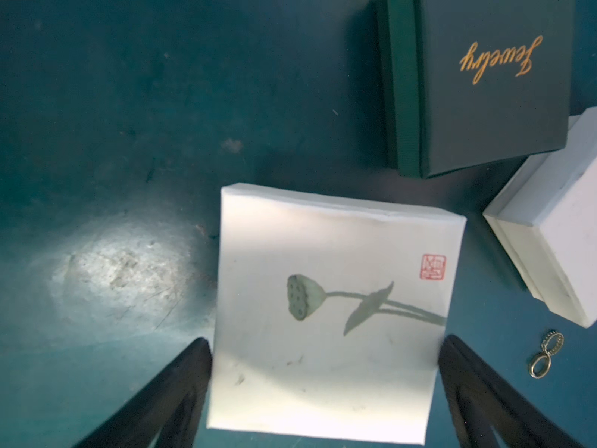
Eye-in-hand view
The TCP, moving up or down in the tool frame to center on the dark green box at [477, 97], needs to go 8.2 centimeters up.
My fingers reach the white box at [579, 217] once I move 14.2 centimeters right, 2.6 centimeters up and 6.2 centimeters forward.
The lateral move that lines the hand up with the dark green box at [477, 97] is 6.9 centimeters right.
